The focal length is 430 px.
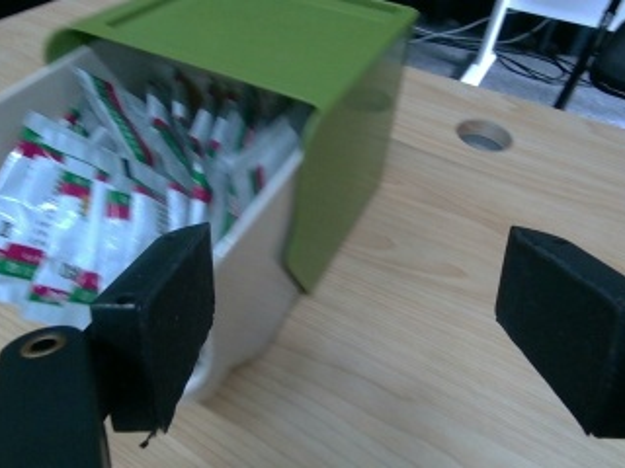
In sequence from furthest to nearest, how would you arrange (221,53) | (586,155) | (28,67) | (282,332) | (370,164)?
(28,67)
(586,155)
(370,164)
(282,332)
(221,53)

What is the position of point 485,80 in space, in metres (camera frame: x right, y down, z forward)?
(0.691, -0.613, 1.688)

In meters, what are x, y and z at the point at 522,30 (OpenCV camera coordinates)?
(0.929, -0.903, 1.862)

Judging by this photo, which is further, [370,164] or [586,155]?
[586,155]

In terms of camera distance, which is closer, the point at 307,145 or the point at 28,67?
the point at 307,145

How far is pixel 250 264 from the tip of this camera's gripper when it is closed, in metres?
0.060

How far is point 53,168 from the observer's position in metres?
0.196

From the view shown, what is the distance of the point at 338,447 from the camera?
0.664 feet

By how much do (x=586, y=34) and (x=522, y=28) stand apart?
0.255 metres

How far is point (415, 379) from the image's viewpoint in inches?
8.90

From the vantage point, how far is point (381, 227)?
29.9 cm

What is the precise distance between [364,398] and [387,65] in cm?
17.3

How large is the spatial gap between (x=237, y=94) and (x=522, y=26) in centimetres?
207.0

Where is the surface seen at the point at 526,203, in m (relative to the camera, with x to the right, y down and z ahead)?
(0.164, -0.023, 0.323)

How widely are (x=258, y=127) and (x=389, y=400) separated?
153mm

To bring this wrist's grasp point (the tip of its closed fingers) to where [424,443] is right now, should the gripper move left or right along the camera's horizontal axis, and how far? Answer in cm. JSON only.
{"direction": "right", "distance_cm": 4.5}

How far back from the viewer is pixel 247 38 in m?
0.206

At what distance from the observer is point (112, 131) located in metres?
0.204

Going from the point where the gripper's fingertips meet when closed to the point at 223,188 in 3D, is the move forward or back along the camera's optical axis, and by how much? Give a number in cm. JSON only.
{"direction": "forward", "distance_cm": 7.5}

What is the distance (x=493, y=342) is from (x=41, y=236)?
0.237m

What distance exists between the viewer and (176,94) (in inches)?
9.14

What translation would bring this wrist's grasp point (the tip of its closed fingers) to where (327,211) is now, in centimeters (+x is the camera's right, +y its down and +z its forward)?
(-0.2, -1.8, 10.7)

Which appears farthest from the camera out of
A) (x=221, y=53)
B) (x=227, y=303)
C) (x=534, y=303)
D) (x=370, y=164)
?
(x=370, y=164)

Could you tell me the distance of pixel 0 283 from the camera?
17.1 centimetres

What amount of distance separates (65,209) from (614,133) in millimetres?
450

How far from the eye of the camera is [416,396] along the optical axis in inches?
8.66
